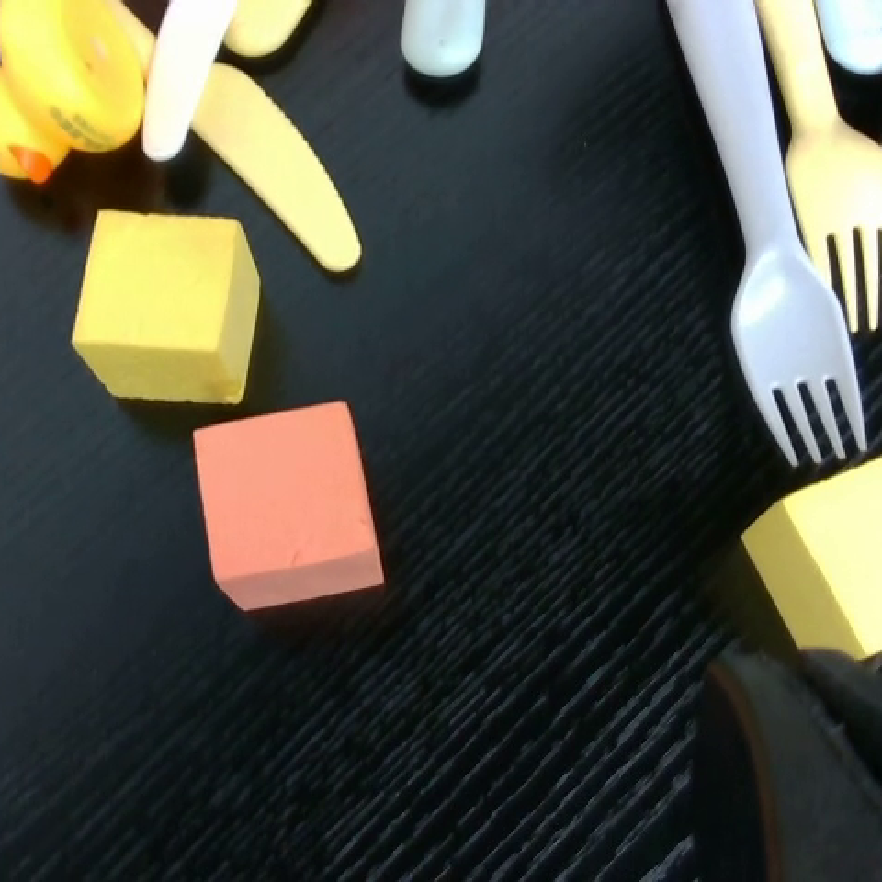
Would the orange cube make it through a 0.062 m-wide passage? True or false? True
